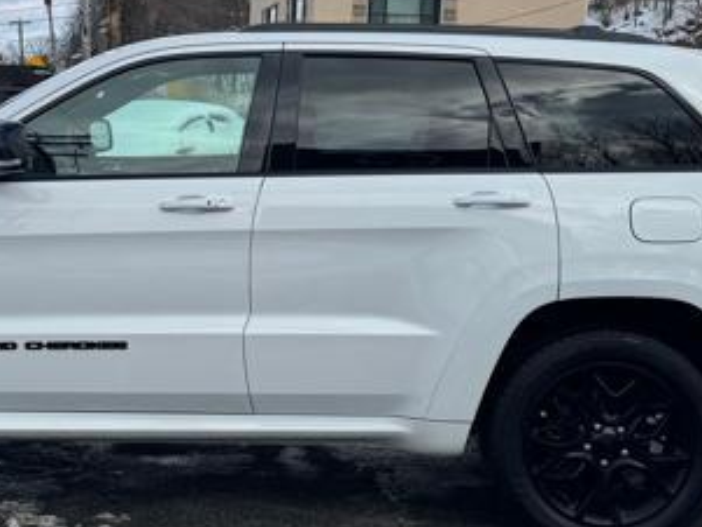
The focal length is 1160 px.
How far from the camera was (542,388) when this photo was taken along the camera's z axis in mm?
4113

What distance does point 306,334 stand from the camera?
157 inches

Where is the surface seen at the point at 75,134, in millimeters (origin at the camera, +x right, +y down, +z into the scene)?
(-976, -459, 4038)

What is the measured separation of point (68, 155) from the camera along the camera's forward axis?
13.2 ft

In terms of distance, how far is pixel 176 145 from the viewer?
408 cm

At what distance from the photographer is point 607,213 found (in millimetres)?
4052

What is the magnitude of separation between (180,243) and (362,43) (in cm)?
99

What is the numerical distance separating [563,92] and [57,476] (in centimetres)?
250

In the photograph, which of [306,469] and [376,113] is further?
[306,469]

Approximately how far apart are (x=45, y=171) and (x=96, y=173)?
18cm

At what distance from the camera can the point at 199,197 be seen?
154 inches

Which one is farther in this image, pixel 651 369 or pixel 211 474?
pixel 211 474

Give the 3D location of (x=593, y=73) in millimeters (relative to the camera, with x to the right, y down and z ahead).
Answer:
(855, -680, 4239)

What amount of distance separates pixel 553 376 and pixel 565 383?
0.09m

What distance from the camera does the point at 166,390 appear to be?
13.1 feet

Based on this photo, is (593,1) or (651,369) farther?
(593,1)

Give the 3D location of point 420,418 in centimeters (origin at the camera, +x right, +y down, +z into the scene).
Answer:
(23, 53, 409)

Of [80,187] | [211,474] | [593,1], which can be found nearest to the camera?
[80,187]

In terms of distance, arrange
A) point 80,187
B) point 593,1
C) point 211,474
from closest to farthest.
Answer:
1. point 80,187
2. point 211,474
3. point 593,1

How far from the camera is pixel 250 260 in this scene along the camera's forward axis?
3944 millimetres

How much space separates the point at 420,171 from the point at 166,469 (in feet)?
5.85

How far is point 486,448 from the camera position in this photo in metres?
4.22

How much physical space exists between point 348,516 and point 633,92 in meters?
1.88
